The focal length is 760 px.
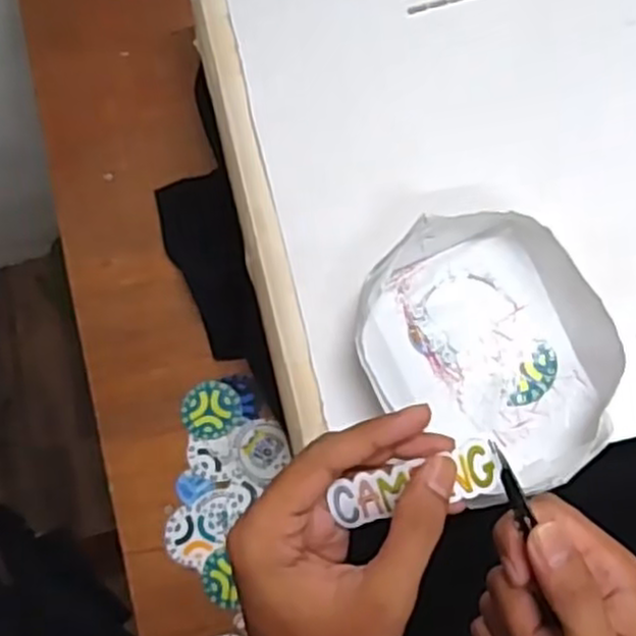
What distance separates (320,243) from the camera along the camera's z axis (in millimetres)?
592

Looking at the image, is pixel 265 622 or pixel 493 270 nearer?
pixel 265 622

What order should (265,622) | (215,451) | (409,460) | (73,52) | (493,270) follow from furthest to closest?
1. (73,52)
2. (215,451)
3. (493,270)
4. (409,460)
5. (265,622)

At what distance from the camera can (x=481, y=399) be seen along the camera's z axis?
1.776 feet

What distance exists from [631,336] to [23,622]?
74.9 centimetres

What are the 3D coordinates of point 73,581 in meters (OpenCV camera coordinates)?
(-0.297, 0.325, 0.923)

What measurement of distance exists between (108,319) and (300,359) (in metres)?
0.273

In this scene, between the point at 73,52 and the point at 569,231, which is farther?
the point at 73,52

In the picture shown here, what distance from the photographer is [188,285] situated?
0.770 m

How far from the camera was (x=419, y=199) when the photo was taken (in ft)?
1.948

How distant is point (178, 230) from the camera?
78.4cm

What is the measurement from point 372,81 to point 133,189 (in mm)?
308

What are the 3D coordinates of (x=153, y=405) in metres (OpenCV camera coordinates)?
(-0.156, 0.087, 0.742)

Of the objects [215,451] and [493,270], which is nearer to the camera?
[493,270]

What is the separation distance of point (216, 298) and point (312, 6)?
0.270 meters

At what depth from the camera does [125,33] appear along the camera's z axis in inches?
34.61

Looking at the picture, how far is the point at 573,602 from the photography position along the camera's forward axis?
0.301 metres

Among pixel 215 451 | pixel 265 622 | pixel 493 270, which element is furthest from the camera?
pixel 215 451

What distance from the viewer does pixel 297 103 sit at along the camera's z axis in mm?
622

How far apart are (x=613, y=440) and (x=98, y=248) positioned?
20.91 inches

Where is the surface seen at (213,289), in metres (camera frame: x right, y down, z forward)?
(-0.099, -0.023, 0.757)

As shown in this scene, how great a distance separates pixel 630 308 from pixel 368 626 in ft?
1.163

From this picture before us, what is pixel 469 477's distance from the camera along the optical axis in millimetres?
320
